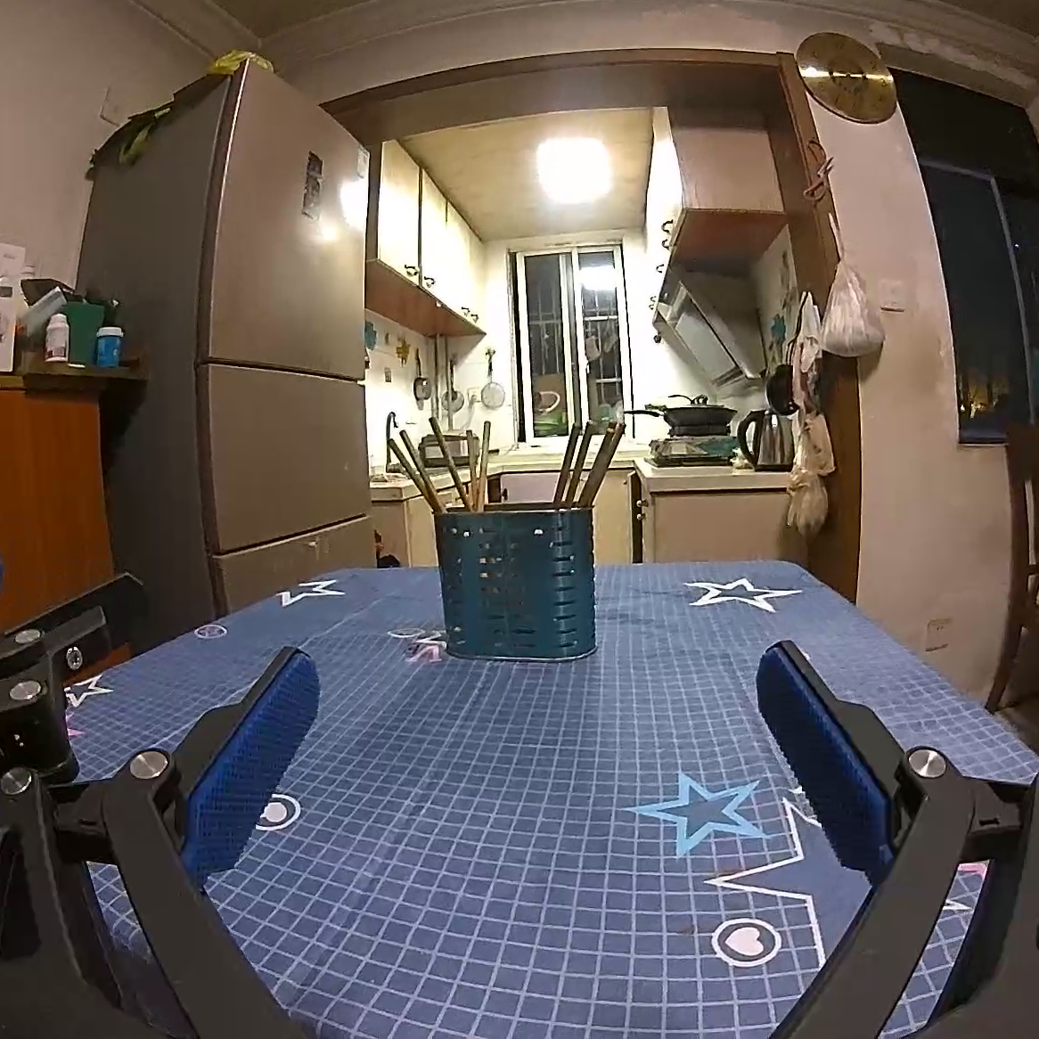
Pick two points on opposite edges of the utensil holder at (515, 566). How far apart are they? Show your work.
Actual size: about 14.2 cm
Edge pixels: (441, 586), (593, 580)
Size in the image = sqrt((593 - 441)^2 + (586 - 580)^2) = 152 px
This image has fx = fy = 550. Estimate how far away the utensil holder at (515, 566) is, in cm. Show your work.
Distance = focal length * actual size / size in the image = 550 * 14.2 / 152 = 51.4 cm
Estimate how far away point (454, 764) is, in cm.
31.3
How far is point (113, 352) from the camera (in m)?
0.797
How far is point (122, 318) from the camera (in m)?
0.910
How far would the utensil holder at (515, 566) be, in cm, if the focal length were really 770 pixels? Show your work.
Distance = focal length * actual size / size in the image = 770 * 14.2 / 152 = 71.9 cm
